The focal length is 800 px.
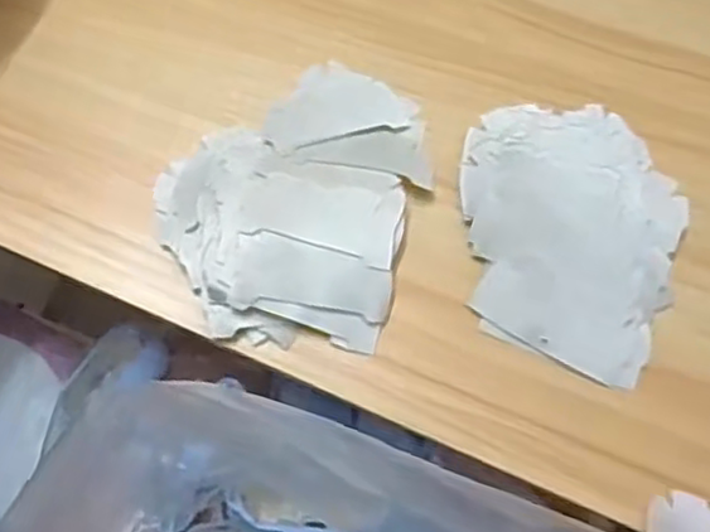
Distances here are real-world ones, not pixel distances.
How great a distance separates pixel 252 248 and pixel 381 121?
9.8 centimetres

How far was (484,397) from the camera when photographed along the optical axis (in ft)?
1.222

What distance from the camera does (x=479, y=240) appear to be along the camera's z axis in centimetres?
37.8

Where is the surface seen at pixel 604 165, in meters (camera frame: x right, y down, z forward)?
(0.111, -0.047, 0.376)

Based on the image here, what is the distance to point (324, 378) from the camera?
1.203ft

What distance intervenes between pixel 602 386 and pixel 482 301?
6.2 centimetres

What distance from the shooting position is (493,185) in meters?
0.376

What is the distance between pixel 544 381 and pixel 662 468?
56 millimetres

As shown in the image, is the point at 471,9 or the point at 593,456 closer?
the point at 593,456

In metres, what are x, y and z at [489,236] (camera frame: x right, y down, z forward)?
(0.060, -0.015, 0.375)

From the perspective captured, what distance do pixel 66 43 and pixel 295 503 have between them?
10.26 inches

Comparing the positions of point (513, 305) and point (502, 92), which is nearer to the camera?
point (513, 305)

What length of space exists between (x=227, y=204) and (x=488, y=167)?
0.122 metres

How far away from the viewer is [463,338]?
37.6 cm

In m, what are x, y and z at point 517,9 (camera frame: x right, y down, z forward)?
(0.088, -0.142, 0.437)

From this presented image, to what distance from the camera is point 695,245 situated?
0.413 metres

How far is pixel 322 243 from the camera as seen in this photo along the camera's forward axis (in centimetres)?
35.4

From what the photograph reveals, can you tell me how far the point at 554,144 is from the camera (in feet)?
1.226

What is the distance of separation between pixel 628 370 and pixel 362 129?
16.0 cm

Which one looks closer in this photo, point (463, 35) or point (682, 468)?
point (682, 468)

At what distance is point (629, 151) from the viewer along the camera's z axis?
387mm
